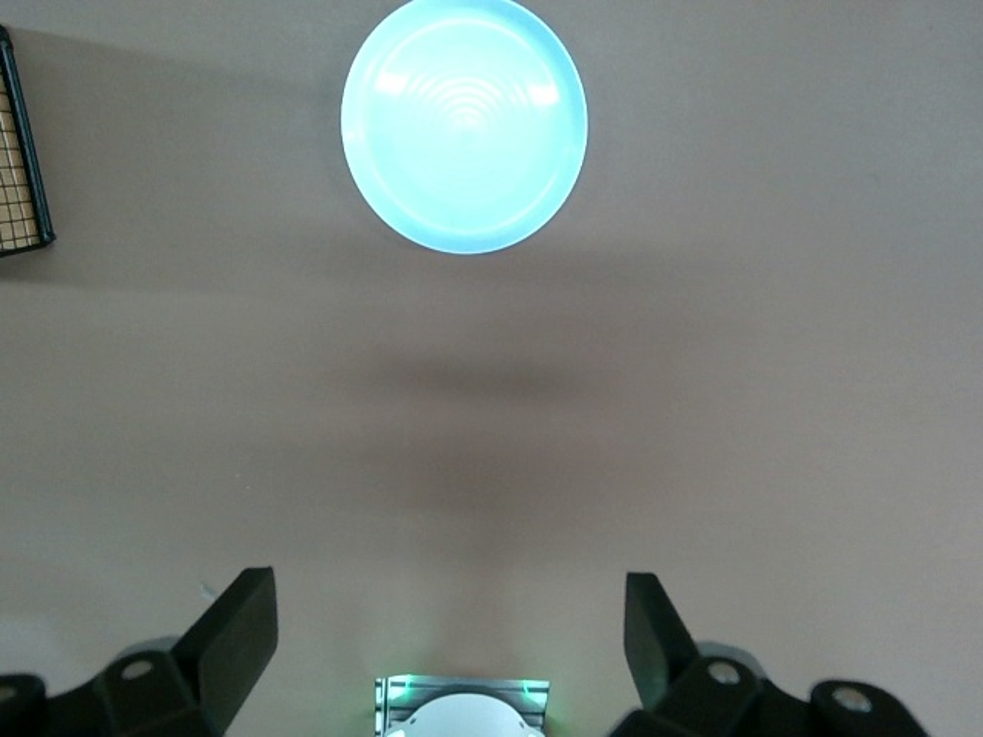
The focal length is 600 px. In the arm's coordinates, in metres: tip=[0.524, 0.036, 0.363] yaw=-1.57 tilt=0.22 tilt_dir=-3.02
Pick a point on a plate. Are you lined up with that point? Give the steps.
Plate: pixel (466, 106)
Where the gripper would land: (466, 300)
Gap right in the image ≈ 0.003 m
Gap up in the image ≈ 0.154 m
Image right, in the arm's axes = (cos(yaw), sin(yaw)) = (cos(-1.57), sin(-1.57)) = (0.001, -1.000)
Image up, in the arm's axes = (-sin(yaw), cos(yaw)) = (1.000, 0.001)
Move = gap right × image right + gap up × image up = 0.003 × (0.001, -1.000) + 0.154 × (1.000, 0.001) = (0.154, -0.003) m
Target = tip + move = (0.524, 0.036) + (0.154, -0.003) = (0.678, 0.033) m
Distance to move = √(0.154² + (-0.003)²) = 0.154 m
Lined up (within 0.02 m)? 0.154 ≥ 0.02, so no
